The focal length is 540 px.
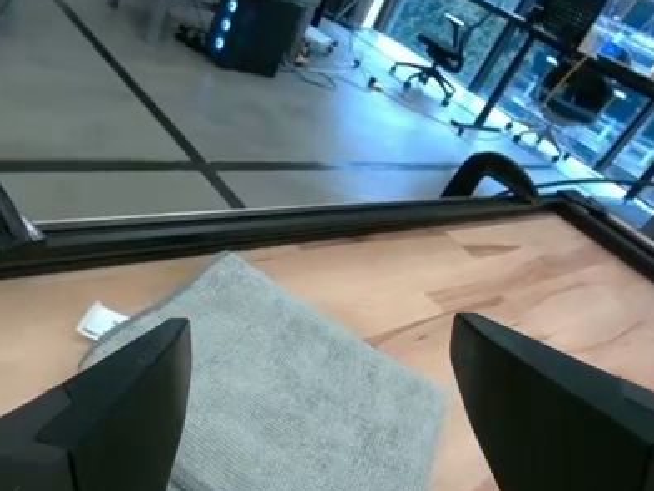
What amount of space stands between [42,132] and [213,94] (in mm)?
1152

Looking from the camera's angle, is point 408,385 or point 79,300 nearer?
point 79,300

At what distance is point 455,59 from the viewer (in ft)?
15.39

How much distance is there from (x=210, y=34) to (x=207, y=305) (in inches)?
128.11

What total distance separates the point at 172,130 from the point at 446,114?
2.80m

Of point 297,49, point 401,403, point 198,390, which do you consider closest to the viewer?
point 198,390

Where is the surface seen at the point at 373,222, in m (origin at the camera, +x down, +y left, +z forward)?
(-0.020, -0.039, 0.479)

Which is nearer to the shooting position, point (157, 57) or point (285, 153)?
point (285, 153)

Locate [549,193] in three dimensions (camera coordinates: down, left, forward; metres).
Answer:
(-0.072, -0.306, 0.783)

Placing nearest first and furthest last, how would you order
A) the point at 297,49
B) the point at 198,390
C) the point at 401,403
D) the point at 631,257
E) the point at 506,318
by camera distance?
the point at 198,390
the point at 401,403
the point at 506,318
the point at 631,257
the point at 297,49

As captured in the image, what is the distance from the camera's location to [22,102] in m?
1.97

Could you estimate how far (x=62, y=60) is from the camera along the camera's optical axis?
239.6 cm

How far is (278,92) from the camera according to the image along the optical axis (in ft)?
10.78

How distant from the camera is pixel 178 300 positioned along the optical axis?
0.28 metres

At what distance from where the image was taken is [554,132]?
4449mm

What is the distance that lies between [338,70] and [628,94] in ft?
6.94

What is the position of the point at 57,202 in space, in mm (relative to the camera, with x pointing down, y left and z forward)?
(-134, 835, 1587)

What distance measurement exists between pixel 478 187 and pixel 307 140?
2.21 meters

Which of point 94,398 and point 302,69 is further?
point 302,69

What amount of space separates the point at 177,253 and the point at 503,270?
1.098 ft

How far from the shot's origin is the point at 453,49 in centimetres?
469.0

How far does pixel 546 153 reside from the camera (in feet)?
14.71

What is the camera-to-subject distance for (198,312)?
0.933ft
